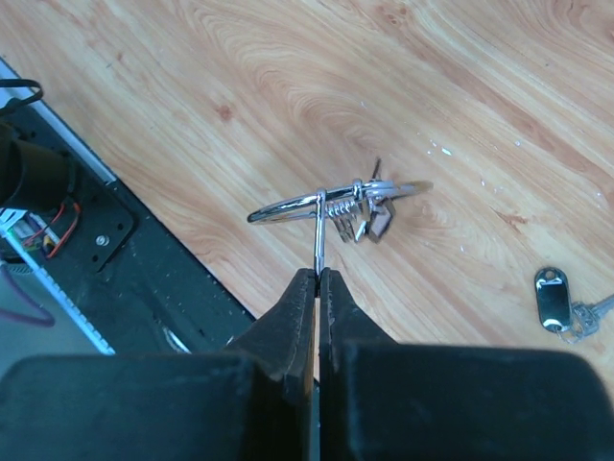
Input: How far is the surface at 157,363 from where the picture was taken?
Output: Around 3.4 cm
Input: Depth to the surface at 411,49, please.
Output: Around 33.9 cm
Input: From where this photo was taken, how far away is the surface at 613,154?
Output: Around 29.9 cm
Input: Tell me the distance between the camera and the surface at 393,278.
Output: Around 33.5 cm
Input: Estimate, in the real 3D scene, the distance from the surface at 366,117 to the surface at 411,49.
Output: Around 6.7 cm
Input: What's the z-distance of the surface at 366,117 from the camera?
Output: Around 34.6 cm
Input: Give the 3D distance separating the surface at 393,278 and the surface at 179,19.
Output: Around 31.4 cm
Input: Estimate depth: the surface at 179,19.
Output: Around 39.4 cm
